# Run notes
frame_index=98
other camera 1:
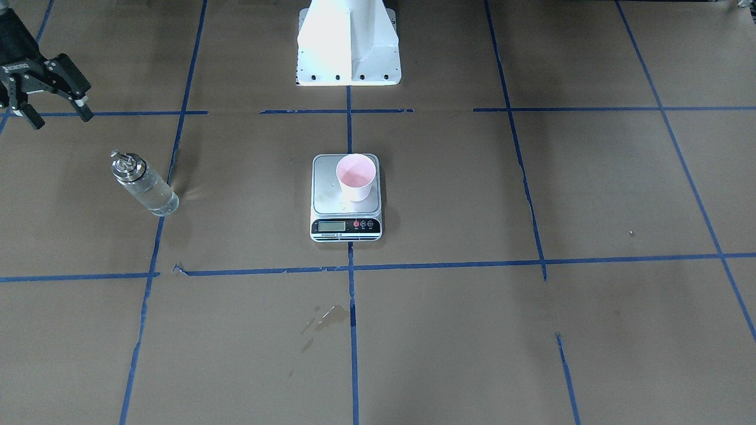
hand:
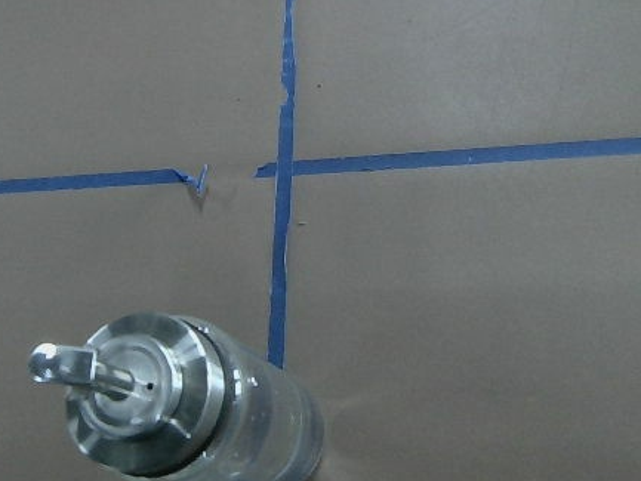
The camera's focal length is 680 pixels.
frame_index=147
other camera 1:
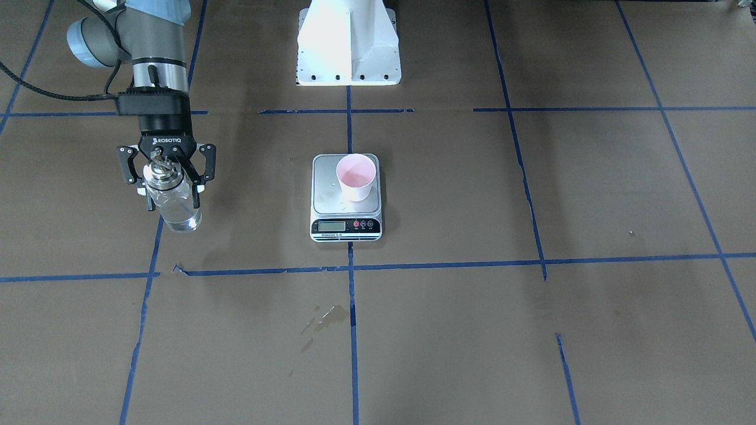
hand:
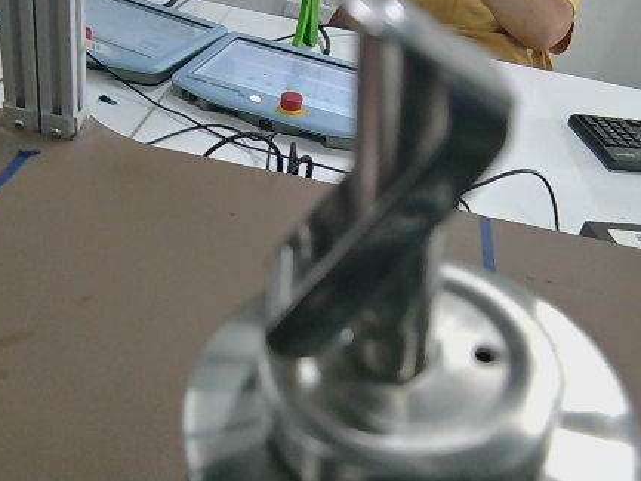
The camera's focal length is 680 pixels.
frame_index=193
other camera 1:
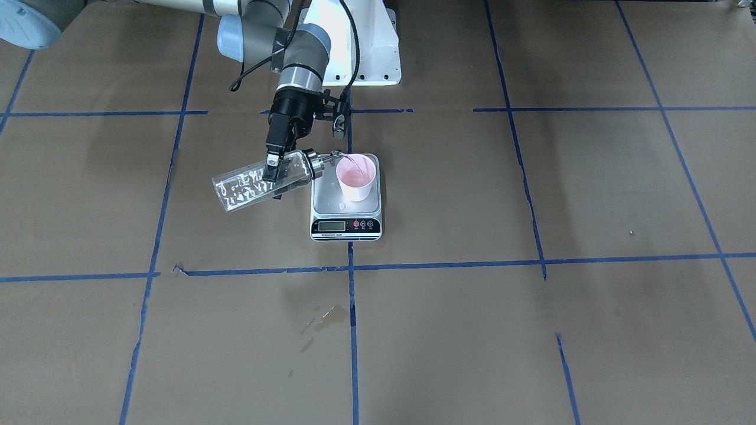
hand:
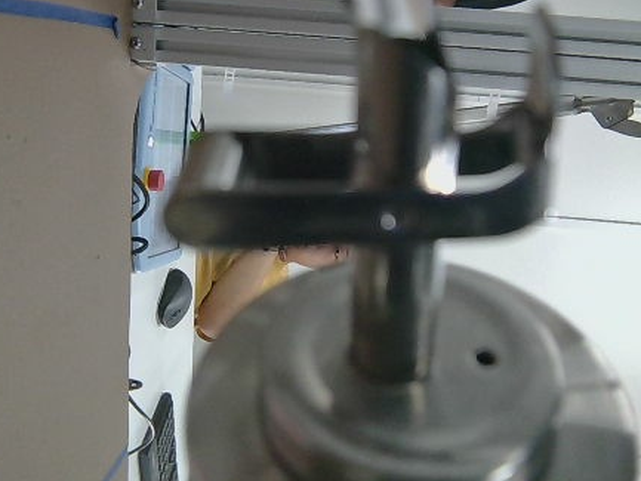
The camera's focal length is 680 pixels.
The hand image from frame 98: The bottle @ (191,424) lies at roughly 0.222 metres from the camera.
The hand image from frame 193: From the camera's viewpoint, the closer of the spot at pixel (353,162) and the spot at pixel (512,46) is the spot at pixel (353,162).
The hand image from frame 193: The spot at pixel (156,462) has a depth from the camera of 1.133 metres.
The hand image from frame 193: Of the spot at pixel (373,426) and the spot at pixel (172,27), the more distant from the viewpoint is the spot at pixel (172,27).
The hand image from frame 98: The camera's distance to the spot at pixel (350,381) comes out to 0.380 metres.
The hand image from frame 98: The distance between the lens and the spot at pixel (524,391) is 0.362 metres.
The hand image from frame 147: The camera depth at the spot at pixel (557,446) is 0.144 metres.
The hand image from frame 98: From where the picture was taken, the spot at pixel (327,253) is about 0.405 metres away.
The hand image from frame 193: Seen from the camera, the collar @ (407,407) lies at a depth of 0.136 metres.
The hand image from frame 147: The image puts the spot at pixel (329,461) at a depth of 0.133 metres.
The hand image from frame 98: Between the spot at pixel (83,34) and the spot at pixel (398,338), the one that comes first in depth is the spot at pixel (398,338).
